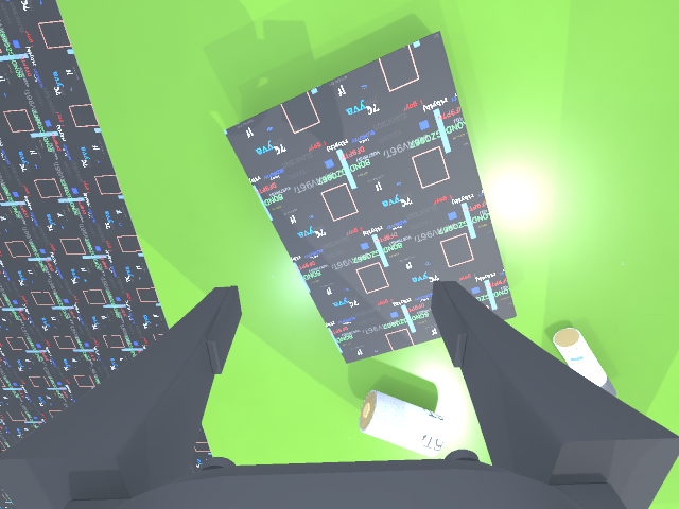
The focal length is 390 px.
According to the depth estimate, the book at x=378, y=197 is 8.6 inches from the camera.
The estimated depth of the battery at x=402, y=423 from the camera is 11.6 inches.
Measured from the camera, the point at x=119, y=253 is 43.9 inches away.
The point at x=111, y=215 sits 41.8 inches from the camera.
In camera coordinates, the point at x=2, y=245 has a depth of 44.4 inches.
